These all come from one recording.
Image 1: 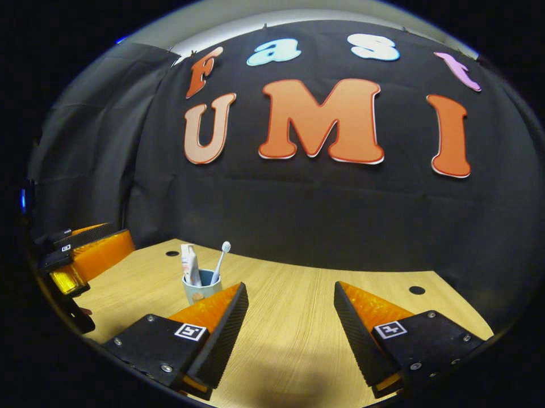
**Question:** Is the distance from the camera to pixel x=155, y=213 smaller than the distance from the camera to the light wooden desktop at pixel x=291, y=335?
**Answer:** no

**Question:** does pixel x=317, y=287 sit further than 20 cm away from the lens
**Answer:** yes

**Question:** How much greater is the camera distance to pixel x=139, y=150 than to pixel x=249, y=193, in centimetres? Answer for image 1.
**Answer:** 15 cm

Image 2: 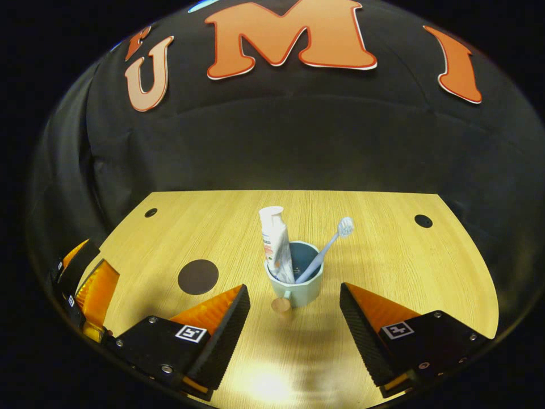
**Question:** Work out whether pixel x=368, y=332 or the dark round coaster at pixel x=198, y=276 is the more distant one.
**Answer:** the dark round coaster at pixel x=198, y=276

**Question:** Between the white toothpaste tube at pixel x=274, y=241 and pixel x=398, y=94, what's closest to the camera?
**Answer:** the white toothpaste tube at pixel x=274, y=241

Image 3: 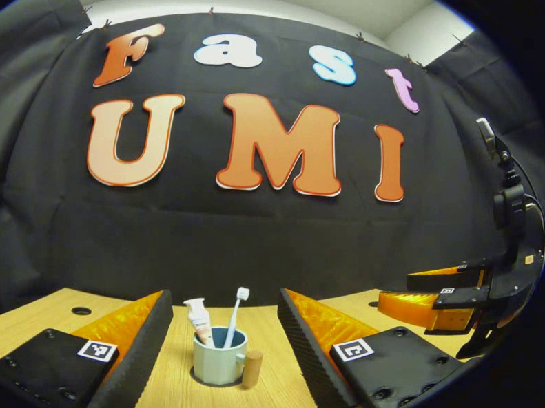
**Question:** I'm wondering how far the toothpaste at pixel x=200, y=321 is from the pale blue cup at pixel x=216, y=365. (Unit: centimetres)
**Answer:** 9 cm

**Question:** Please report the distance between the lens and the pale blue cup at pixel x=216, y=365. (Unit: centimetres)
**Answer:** 24 cm

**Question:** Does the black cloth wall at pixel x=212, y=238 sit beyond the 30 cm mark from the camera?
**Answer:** yes

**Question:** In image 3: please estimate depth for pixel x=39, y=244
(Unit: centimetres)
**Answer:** 37 cm

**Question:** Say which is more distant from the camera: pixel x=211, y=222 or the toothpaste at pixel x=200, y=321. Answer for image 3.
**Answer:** pixel x=211, y=222

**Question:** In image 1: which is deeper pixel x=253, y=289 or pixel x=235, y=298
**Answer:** pixel x=253, y=289

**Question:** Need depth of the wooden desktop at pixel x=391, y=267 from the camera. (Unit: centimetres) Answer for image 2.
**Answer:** 26 cm

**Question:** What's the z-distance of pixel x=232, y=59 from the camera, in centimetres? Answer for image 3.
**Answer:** 62 cm

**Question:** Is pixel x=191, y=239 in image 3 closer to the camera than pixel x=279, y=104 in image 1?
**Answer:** no

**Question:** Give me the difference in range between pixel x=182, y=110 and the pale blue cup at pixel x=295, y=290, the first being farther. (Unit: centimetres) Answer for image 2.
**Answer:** 19 cm

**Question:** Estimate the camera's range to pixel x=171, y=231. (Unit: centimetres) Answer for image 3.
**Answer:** 56 cm

